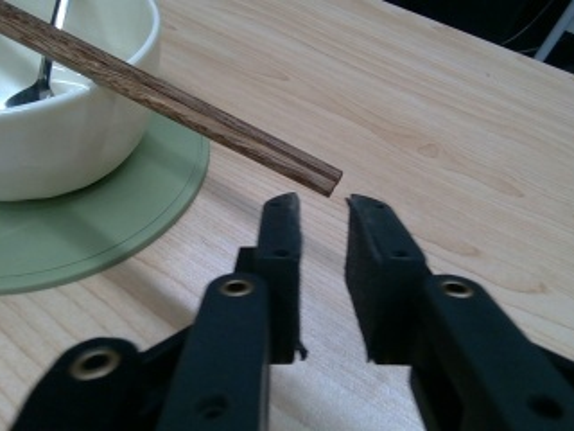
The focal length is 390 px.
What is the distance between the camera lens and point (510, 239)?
0.196 meters

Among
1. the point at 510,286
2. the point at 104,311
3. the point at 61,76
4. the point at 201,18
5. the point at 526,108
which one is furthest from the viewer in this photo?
the point at 201,18

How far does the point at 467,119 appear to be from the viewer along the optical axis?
0.843 feet

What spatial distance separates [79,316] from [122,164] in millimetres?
76

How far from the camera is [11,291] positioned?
5.85 inches

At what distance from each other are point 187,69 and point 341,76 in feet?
0.341

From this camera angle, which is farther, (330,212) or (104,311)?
(330,212)

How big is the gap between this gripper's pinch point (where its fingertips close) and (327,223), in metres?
0.077

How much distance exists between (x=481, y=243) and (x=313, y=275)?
0.089 meters

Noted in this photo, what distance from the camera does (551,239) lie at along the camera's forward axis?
0.199 metres

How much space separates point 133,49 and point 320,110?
0.111m

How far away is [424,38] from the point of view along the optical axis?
321mm

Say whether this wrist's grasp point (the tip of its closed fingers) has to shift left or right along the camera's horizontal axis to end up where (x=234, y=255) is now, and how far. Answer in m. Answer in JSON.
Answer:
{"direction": "left", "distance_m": 0.033}

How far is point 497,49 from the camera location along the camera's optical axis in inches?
12.87

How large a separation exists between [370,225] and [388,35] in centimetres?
28.1

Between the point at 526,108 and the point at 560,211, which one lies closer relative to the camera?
the point at 560,211

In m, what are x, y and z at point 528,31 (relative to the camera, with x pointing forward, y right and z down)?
(1.363, 0.858, -0.654)

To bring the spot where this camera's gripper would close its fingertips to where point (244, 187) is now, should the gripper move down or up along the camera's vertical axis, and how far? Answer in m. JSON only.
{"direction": "up", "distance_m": 0.020}

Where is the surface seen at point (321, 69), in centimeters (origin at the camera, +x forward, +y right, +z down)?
(27.4, 2.5, -10.3)

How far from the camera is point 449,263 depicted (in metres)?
0.182

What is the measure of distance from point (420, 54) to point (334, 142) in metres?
0.138

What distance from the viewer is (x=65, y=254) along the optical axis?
0.158 meters

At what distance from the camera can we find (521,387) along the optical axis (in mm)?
50

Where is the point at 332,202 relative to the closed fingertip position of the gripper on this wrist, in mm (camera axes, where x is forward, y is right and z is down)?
(85, 13, -13)

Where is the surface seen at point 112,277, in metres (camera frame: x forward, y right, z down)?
(0.159, -0.071, 0.025)

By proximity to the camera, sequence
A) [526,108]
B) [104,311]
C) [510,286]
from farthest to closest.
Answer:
[526,108] → [510,286] → [104,311]

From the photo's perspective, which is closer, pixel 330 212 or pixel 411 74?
pixel 330 212
